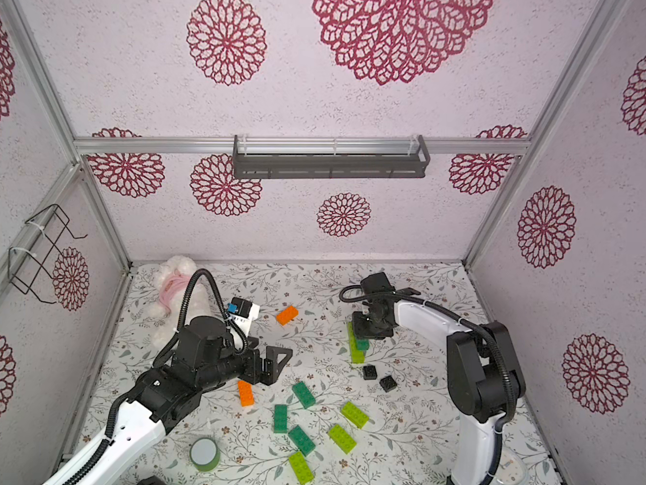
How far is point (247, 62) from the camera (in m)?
0.812
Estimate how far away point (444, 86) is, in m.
0.853
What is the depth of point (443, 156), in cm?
99.3
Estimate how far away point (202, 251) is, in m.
1.240
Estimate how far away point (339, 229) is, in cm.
119.0
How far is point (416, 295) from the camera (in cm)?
73.9
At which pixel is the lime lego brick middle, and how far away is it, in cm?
(352, 412), 89.0 cm
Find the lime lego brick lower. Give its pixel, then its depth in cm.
(344, 439), 84.8 cm
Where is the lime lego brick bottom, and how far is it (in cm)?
(301, 468), 80.8 cm
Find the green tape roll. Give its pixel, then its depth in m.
(204, 452), 0.789 m
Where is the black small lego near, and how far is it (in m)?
(388, 384), 0.935 m
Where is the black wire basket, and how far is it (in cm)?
(22, 267), 73.7 cm
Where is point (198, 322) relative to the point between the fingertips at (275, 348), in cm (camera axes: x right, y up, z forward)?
-11.7, 6.4, -16.4
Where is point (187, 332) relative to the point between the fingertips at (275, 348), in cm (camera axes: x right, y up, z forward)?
-12.7, 5.2, -19.3
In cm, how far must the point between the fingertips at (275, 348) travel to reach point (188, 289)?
25.5
